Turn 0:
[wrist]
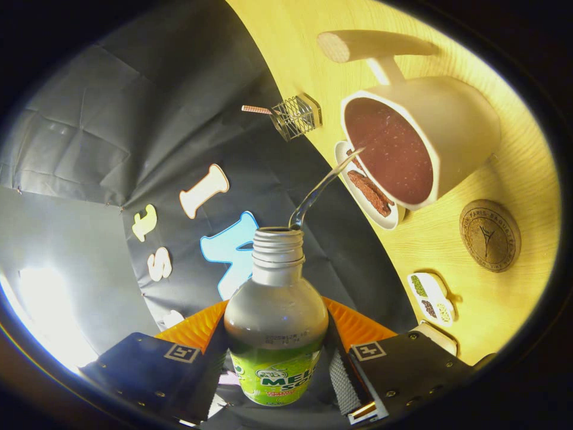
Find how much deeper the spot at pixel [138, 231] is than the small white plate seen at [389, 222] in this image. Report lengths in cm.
67.6 centimetres
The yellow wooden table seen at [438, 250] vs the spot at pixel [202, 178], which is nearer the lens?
the yellow wooden table seen at [438, 250]
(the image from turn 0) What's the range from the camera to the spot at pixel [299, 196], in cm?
68.0 centimetres
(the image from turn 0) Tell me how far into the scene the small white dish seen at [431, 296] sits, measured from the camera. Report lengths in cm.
24.6 centimetres
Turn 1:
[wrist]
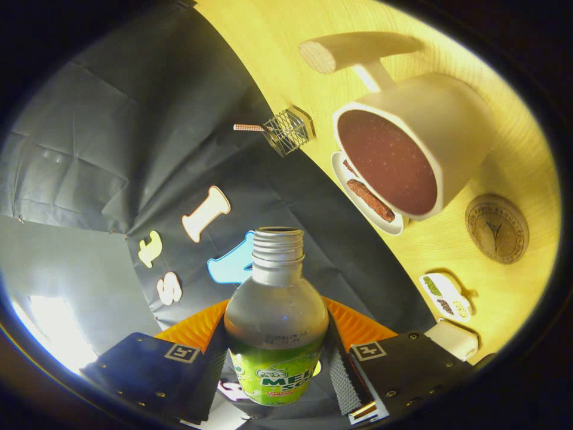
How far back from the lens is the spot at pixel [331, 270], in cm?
59.4 centimetres
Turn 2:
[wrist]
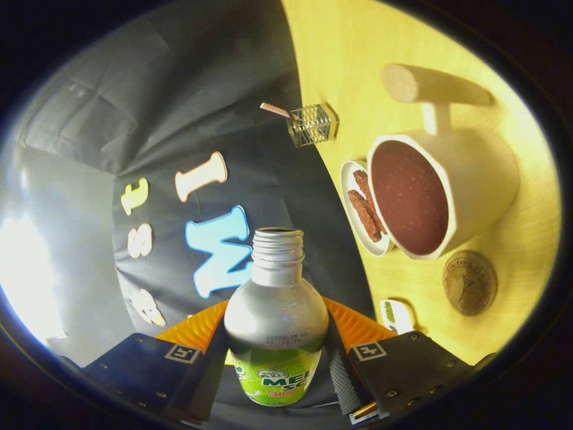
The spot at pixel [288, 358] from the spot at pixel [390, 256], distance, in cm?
29.2 centimetres
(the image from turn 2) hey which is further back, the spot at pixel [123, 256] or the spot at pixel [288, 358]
the spot at pixel [123, 256]
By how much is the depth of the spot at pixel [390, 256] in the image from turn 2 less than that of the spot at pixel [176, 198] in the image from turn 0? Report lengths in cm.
58.9 centimetres
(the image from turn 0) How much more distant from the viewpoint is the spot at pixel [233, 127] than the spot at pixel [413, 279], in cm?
50.5 centimetres
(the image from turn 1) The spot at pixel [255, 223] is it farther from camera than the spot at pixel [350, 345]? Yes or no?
yes
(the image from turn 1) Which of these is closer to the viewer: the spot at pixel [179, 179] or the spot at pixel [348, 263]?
the spot at pixel [348, 263]
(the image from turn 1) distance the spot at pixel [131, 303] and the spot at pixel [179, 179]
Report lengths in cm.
103.5 centimetres
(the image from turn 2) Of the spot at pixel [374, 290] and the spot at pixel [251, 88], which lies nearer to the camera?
the spot at pixel [374, 290]
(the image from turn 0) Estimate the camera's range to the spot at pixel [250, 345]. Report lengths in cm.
8.3 centimetres
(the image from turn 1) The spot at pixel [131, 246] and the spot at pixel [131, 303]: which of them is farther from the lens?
the spot at pixel [131, 246]
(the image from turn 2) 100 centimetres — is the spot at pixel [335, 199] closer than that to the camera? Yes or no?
yes
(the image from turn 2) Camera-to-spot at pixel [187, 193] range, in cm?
80.5 centimetres
